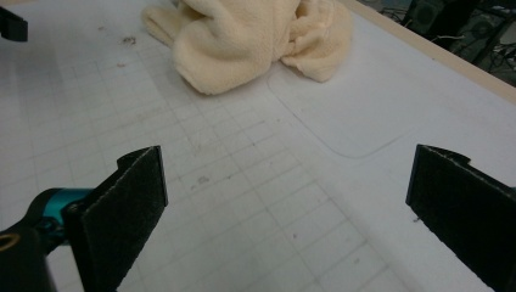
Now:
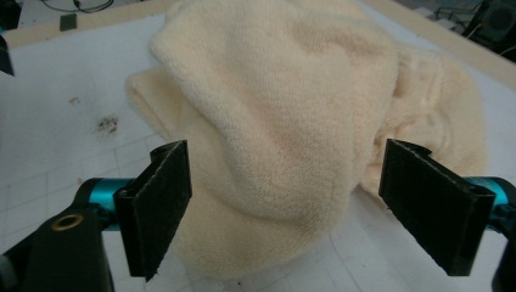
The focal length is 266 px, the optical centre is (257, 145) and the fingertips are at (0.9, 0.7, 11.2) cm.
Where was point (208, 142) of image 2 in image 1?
[201, 25]
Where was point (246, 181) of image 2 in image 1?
[222, 33]
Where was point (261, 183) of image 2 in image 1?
[229, 33]
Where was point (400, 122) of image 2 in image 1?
[306, 29]
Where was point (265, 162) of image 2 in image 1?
[230, 24]
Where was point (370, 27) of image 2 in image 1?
out of view
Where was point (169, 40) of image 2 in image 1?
out of view
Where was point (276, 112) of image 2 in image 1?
[235, 5]
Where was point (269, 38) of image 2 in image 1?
out of view
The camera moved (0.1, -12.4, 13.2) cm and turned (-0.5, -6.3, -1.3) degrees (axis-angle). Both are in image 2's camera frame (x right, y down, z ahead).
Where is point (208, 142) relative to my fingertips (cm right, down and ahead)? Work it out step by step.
Same point in image 1: (201, 25)
Lens distortion: small
With the camera's turn undone = (201, 25) rotated by (0.5, 6.3, 1.3) degrees = (234, 23)
Disparity in y = 23 - 142 = -119 px
Pixels from centre = 23 - 145 = -122 px
Depth = (focal length * move down - pixels from centre * move ahead) / disparity = (266 * (-12.4) - (-122) * 13.2) / (-119) = (-3298.4 - (-1610.4)) / (-119) = -1688 / (-119) = 14.2 cm
Right of the camera = (x - centre x) * depth / focal length = (208 - 257) * 14.2 / 266 = -2.6 cm
Down from the camera = (y - centre y) * depth / focal length = (142 - 145) * 14.2 / 266 = -0.2 cm
Offset = (right, down, depth) - fingertips = (-2.6, -0.2, 14.2) - (0.9, 0.7, 11.2) = (-3.5, -0.9, 3.0) cm
Is that point where the fingertips would close? no
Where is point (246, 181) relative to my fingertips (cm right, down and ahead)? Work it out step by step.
Same point in image 1: (222, 33)
Lens distortion: small
With the camera's turn undone = (222, 33) rotated by (0.5, 6.3, 1.3) degrees = (254, 31)
Disparity in y = 31 - 181 = -150 px
Pixels from centre = 31 - 145 = -114 px
Depth = (focal length * move down - pixels from centre * move ahead) / disparity = (266 * (-12.4) - (-114) * 13.2) / (-150) = (-3298.4 - (-1504.8)) / (-150) = -1793.6 / (-150) = 12.0 cm
Right of the camera = (x - centre x) * depth / focal length = (246 - 257) * 12.0 / 266 = -0.5 cm
Down from the camera = (y - centre y) * depth / focal length = (181 - 145) * 12.0 / 266 = 1.6 cm
Offset = (right, down, depth) - fingertips = (-0.5, 1.6, 12.0) - (0.9, 0.7, 11.2) = (-1.4, 0.9, 0.8) cm
Is that point where the fingertips would close? maybe
